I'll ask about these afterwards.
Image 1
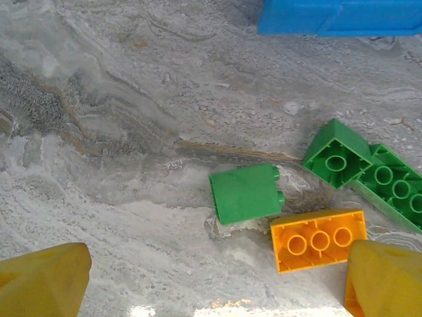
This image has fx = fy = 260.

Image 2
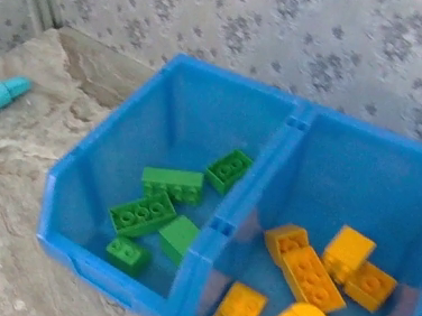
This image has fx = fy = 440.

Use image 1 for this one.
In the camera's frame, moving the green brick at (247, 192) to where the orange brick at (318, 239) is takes 51 mm to the right, 34 mm down and 18 mm forward.
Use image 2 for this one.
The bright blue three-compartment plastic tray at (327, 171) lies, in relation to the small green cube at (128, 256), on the right side of it in the image.
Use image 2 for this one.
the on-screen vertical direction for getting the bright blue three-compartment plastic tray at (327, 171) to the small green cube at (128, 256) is down
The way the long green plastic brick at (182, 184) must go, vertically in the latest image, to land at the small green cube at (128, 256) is down.
